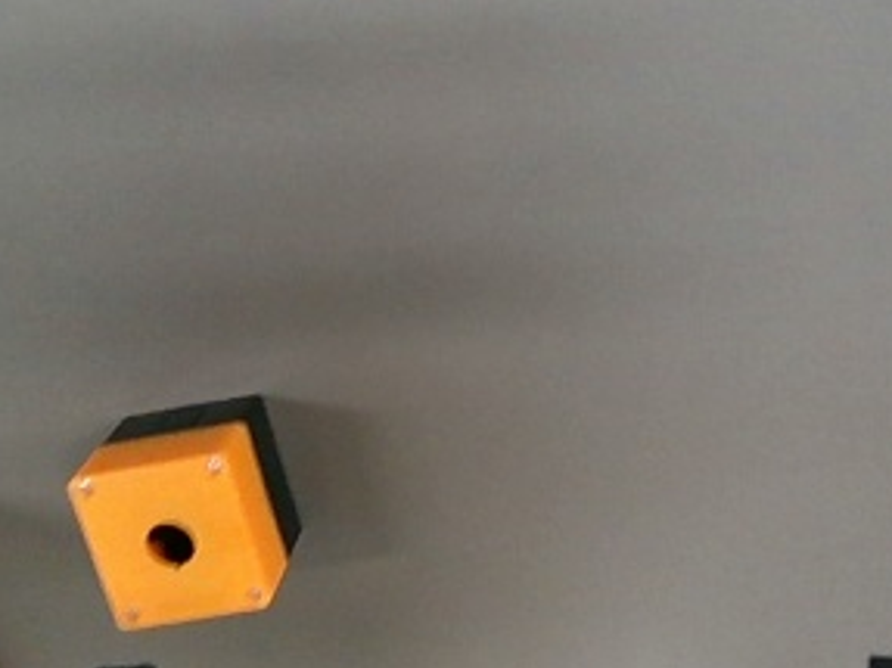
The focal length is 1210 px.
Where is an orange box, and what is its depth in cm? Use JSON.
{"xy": [184, 504], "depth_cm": 52.3}
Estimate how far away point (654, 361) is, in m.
0.57
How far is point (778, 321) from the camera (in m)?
0.56
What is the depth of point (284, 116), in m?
0.54
